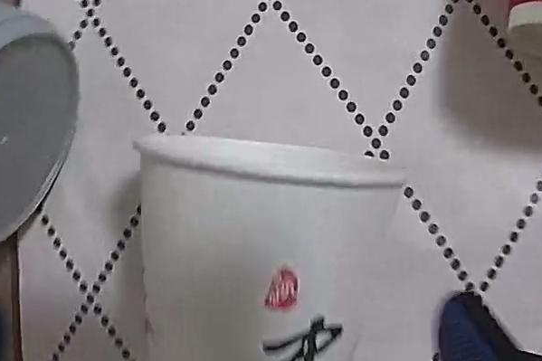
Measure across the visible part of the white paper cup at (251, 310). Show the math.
Real size ≈ 5.2 cm
Endpoints: (146, 299), (360, 323)
Size in pixels = √((360 - 146)² + (323 - 299)²) = 215 px
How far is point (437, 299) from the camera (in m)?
0.164
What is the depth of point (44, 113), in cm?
17.0
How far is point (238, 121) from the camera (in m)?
0.183
